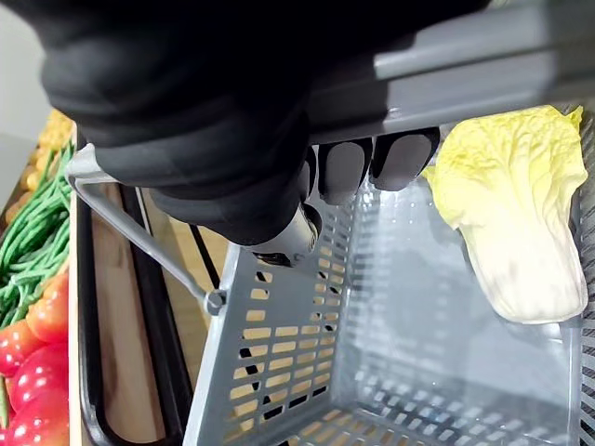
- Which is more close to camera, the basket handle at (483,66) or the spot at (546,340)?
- The basket handle at (483,66)
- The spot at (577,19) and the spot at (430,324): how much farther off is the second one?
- ~23.7 centimetres
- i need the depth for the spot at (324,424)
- ~26.6 centimetres
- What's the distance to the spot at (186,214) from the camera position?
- ~7.6 centimetres
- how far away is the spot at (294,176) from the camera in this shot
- ~7.3 centimetres
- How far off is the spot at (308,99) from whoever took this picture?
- ~6.5 centimetres
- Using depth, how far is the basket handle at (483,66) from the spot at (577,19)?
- ~1.6 centimetres
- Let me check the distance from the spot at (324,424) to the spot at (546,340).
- ~20.5 centimetres
